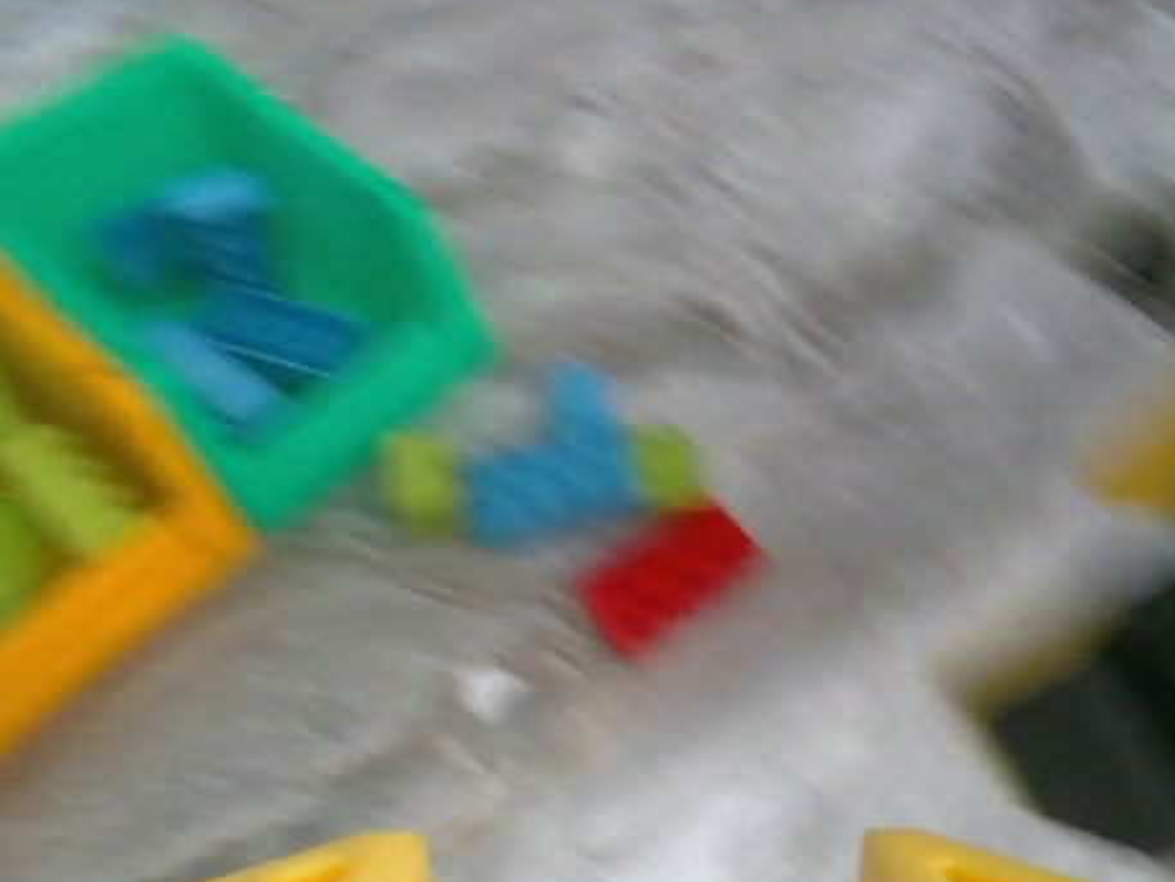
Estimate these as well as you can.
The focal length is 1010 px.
Next: overall length of the smaller red brick near [687, 559]. about 67 mm
i wonder if the smaller red brick near [687, 559] is wider than 14 mm
Answer yes or no. yes
camera to the light blue lego brick near [242, 397] distance pls about 378 mm
Estimate the distance from the camera to the smaller red brick near [687, 559]. about 379 mm
